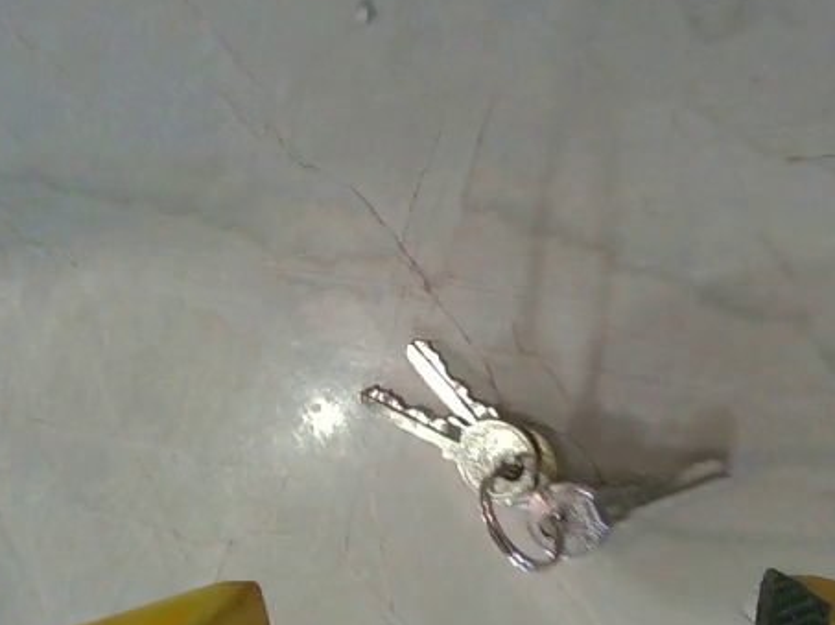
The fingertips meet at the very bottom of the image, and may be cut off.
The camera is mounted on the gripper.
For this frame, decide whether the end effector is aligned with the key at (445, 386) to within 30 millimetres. yes
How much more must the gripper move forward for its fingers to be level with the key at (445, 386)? 59 millimetres
